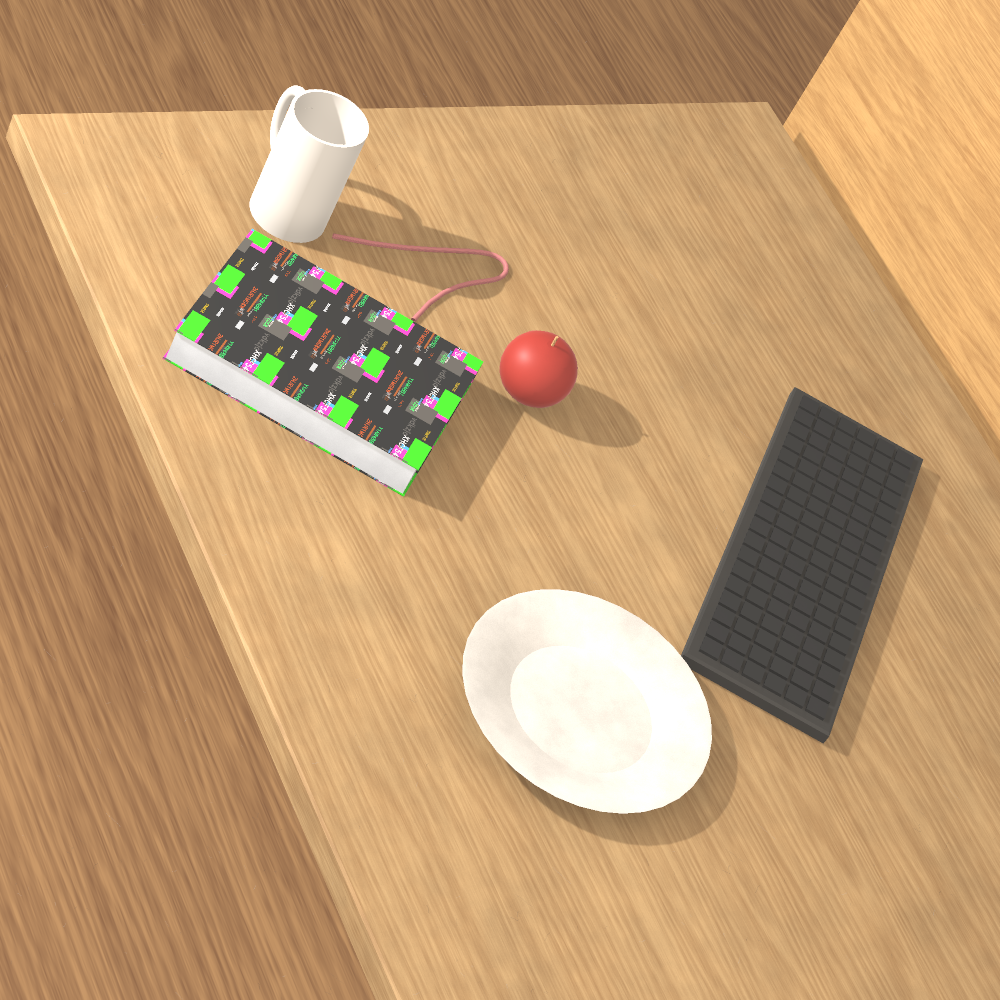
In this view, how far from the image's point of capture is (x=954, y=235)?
7.806 ft

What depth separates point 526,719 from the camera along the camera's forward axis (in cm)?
187.4

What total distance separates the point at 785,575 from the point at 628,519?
0.444ft

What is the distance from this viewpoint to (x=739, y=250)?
2339mm

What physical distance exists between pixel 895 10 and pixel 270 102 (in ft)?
4.637

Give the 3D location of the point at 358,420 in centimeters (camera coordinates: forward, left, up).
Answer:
(196.3, 10.9, 6.1)

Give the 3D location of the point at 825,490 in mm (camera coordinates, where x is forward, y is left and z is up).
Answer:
(2144, -275, 8)

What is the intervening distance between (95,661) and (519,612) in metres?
1.081

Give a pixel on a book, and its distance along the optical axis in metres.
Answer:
(324, 361), 1.990 metres

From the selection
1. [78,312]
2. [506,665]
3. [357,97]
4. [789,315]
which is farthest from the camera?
[357,97]

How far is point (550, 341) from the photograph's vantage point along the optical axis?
2.067 metres

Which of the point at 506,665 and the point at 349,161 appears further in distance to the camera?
the point at 349,161

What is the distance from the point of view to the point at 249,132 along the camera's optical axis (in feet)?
7.167

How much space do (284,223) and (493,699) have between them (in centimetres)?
47.6

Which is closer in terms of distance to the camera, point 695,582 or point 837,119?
point 695,582

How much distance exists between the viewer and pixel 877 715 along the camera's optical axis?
2020mm

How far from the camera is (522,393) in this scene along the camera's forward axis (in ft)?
6.774

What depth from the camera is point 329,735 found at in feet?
5.907
